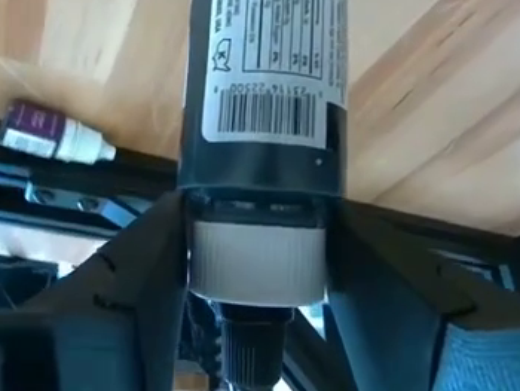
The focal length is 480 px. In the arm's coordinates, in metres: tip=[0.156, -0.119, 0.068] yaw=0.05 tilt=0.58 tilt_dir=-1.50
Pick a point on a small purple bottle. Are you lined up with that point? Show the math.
Small purple bottle: at (49, 131)
Where the gripper would land: (259, 218)
Gap right in the picture ~ -0.076 m
Gap up in the picture ~ -0.054 m (measured in the arm's xy plane; from this camera angle, the point appears above the landing spot)
Picture right, in the arm's axes = (cos(yaw), sin(yaw)) = (cos(0.05), sin(0.05)) = (0.999, 0.050)
Picture up, in the arm's axes = (-sin(yaw), cos(yaw)) = (-0.050, 0.999)
Move = gap right * picture right + gap up * picture up = -0.076 * (0.999, 0.050) + (-0.054) * (-0.050, 0.999) = (-0.073, -0.058) m
Goal = tip + move = (0.156, -0.119) + (-0.073, -0.058) = (0.083, -0.177) m
Distance to move = sqrt((-0.073)**2 + (-0.058)**2) = 0.093 m
Lined up (within 0.02 m)? 0.093 >= 0.02, so no
